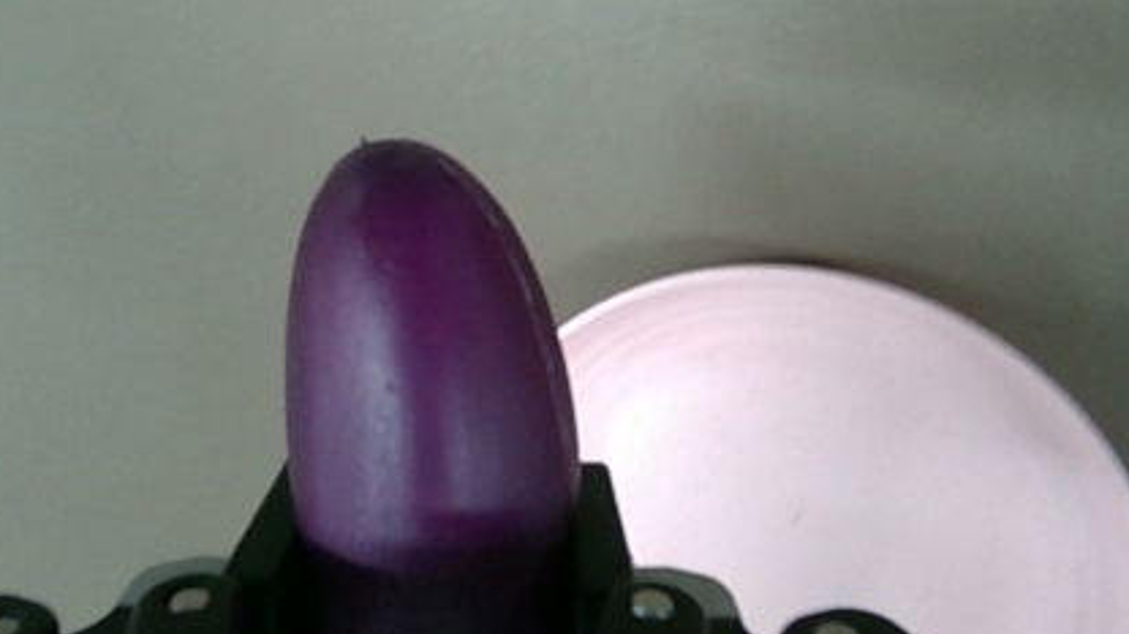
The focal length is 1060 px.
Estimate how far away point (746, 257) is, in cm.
31.5
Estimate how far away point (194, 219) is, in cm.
38.0
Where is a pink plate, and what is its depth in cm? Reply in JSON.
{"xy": [820, 442], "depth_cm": 30.6}
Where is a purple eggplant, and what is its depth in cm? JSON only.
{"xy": [433, 463], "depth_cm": 12.0}
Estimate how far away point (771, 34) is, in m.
0.304
